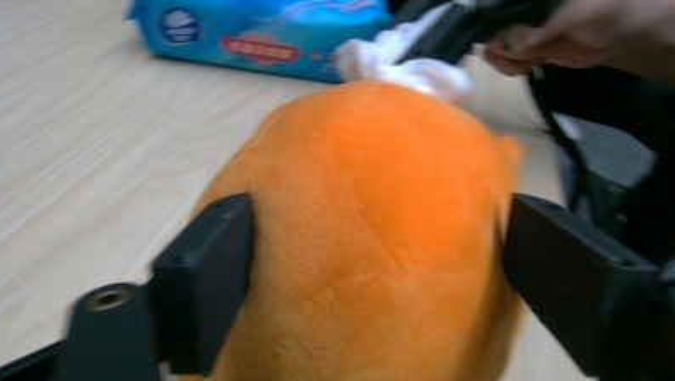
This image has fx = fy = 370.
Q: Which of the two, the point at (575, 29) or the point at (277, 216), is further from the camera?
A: Of the point at (575, 29) and the point at (277, 216), the one farther from the camera is the point at (575, 29).
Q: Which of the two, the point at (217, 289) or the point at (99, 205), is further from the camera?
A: Of the point at (217, 289) and the point at (99, 205), the one farther from the camera is the point at (99, 205).
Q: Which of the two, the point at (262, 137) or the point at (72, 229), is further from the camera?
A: Of the point at (262, 137) and the point at (72, 229), the one farther from the camera is the point at (72, 229).
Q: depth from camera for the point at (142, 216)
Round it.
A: From where the picture was taken, the point at (142, 216) is about 20 cm away.
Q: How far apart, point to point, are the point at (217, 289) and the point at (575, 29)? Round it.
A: The point at (217, 289) and the point at (575, 29) are 22 cm apart.
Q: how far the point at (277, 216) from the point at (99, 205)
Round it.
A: The real-world distance between the point at (277, 216) and the point at (99, 205) is approximately 16 cm.
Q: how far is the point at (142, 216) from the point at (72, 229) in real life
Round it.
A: A straight line from the point at (72, 229) to the point at (142, 216) would be 3 cm long.
